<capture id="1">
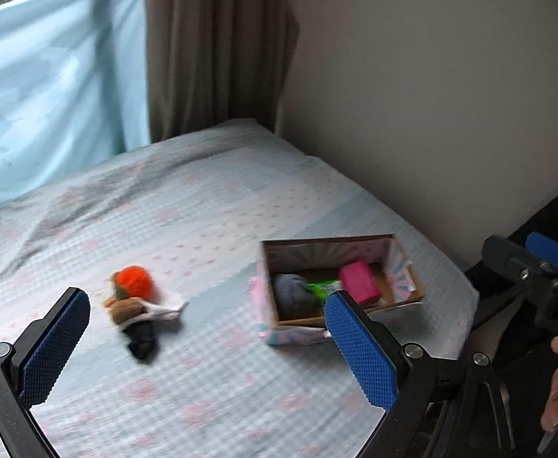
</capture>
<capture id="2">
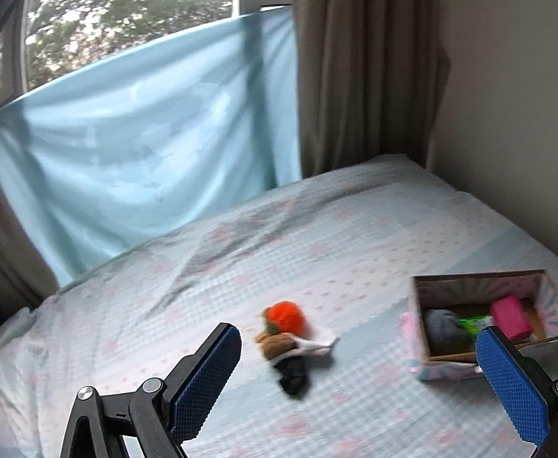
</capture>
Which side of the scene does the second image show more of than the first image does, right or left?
Left.
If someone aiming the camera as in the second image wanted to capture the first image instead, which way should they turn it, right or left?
Right.
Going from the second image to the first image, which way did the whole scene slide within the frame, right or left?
Left.
